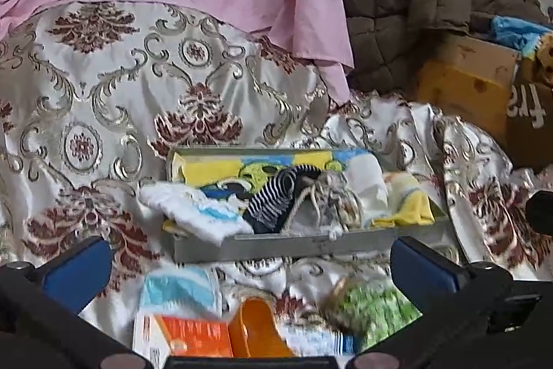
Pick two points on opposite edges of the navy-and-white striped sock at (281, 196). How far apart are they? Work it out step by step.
True size ≈ 4.9 cm
Opposite edges: (263, 184), (294, 206)
Apparent size = √((294 - 263)² + (206 - 184)²) = 38 px
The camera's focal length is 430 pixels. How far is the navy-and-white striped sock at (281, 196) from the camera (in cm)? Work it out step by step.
Distance = focal length × true size / apparent size = 430 × 4.9 / 38 = 55.4 cm
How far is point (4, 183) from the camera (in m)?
0.43
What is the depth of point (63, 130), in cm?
58.2
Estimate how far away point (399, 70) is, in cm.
92.6
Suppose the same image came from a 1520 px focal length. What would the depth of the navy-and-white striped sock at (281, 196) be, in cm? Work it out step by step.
Distance = focal length × true size / apparent size = 1520 × 4.9 / 38 = 196.0 cm
